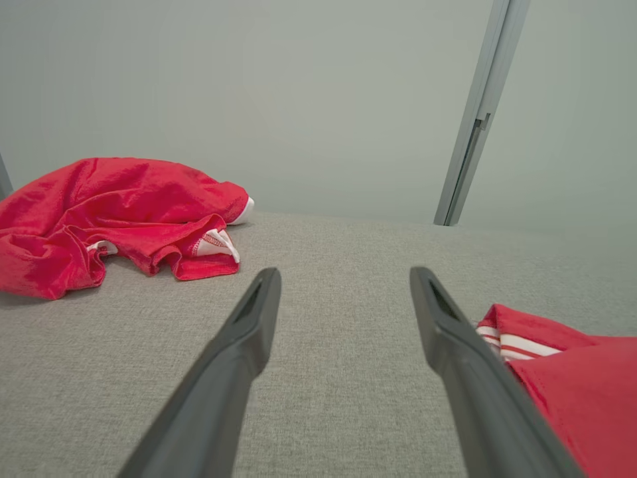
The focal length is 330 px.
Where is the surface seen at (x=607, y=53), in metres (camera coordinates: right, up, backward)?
(0.578, 0.374, -0.577)

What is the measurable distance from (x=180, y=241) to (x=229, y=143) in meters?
0.439

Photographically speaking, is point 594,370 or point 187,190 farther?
point 187,190

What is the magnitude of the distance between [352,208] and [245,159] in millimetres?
261

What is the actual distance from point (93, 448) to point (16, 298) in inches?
6.99

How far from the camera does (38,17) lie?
1.961 feet

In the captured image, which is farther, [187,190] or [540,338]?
[187,190]

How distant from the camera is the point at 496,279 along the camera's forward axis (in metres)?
0.336

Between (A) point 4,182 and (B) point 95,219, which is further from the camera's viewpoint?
(A) point 4,182

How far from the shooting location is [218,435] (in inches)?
2.51

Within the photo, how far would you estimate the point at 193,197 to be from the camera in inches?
14.76

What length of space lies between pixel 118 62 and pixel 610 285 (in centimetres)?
86.1

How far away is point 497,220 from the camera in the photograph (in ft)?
2.555

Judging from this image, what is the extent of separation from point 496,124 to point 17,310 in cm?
79.7

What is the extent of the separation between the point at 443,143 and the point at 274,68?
0.380 metres

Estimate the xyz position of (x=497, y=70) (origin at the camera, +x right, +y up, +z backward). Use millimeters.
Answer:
(359, 339, -616)

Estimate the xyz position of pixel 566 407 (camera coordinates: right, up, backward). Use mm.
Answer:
(148, -102, -182)

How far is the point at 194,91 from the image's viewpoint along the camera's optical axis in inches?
25.94

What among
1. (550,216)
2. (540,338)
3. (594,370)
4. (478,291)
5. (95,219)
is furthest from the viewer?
(550,216)

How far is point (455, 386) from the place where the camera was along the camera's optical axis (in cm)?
7.0

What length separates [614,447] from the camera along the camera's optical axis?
0.165 metres

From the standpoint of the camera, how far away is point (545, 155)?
690 mm

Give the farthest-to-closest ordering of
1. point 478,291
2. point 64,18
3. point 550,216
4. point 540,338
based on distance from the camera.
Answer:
point 550,216
point 64,18
point 478,291
point 540,338
